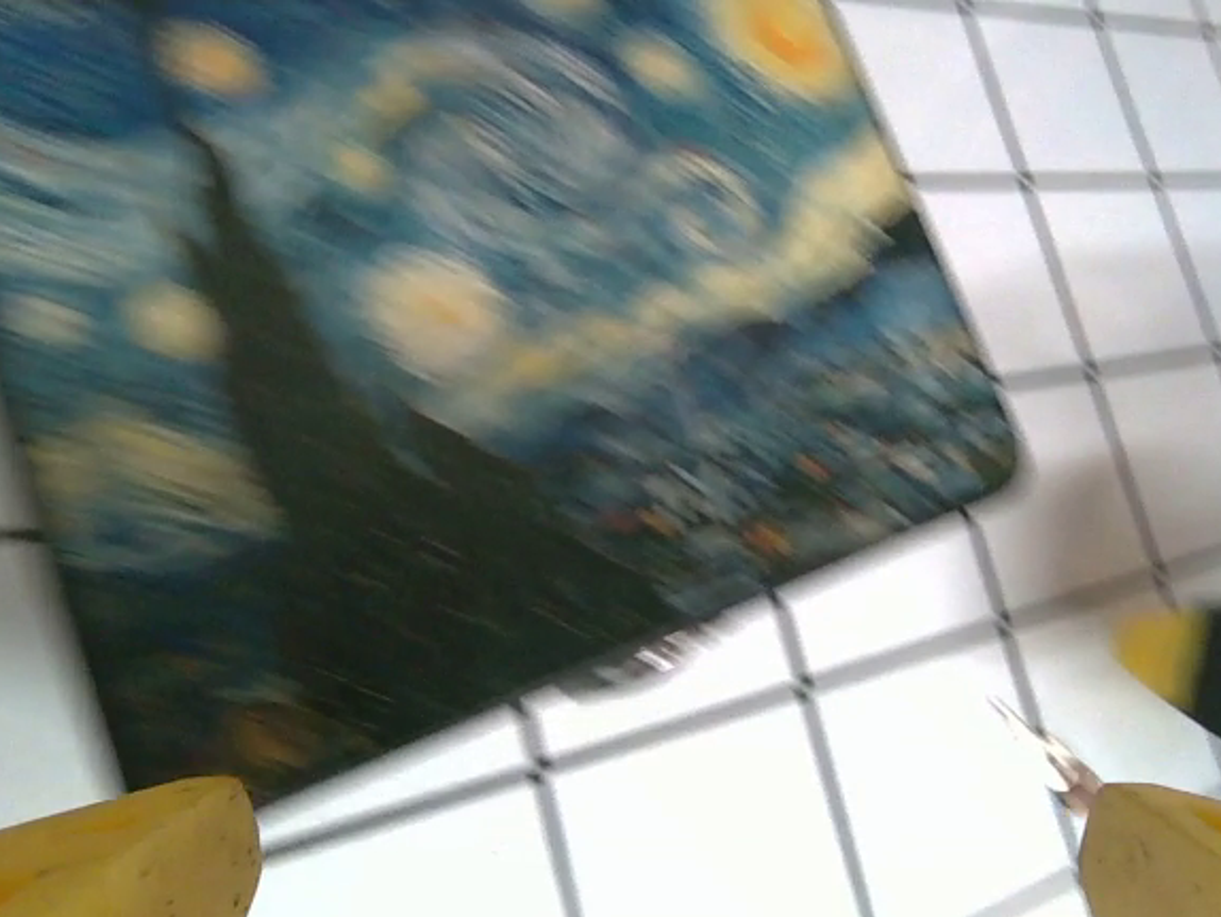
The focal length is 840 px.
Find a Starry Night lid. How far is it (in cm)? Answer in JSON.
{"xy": [452, 345], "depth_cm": 19.0}
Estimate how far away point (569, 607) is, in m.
0.187
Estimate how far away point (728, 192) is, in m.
0.230
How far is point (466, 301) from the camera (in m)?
0.194
